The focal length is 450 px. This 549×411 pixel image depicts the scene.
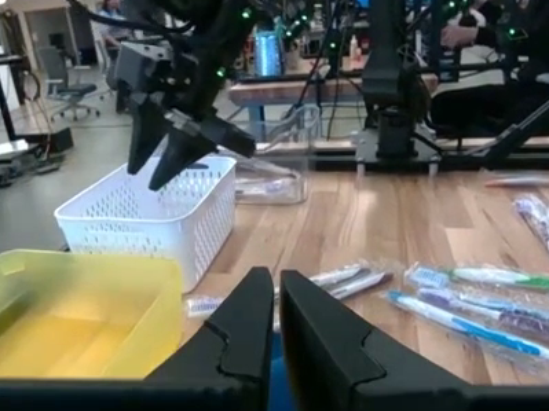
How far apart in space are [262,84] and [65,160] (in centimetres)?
364.7

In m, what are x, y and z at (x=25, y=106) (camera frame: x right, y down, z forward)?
(-3.059, -1.220, 5.230)

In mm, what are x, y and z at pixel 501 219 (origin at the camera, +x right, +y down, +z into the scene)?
(278, 17, 573)

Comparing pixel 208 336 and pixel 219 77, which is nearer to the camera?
pixel 208 336

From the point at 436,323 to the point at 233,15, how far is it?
12.81 inches

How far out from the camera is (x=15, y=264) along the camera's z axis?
0.40 metres

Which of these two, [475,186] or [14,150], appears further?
[14,150]

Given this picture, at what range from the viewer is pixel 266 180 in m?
0.69

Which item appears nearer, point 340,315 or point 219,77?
point 340,315

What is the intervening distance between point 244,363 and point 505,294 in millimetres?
408

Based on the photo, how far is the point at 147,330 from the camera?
1.004 feet

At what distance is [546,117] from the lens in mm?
714

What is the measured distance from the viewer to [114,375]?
0.26 meters

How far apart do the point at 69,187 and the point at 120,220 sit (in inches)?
154.81

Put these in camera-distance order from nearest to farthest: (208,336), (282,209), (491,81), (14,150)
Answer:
(208,336) → (282,209) → (491,81) → (14,150)

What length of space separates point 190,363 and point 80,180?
4438 millimetres

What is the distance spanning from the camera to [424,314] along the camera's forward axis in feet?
1.28

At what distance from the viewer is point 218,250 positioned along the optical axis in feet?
1.73

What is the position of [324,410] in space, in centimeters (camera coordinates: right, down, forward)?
(0.8, 3.3, 7.1)

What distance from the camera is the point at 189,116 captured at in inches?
16.96

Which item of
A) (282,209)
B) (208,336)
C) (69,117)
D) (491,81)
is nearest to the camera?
(208,336)

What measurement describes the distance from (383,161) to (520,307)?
1.327 feet

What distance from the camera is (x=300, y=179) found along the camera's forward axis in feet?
2.29
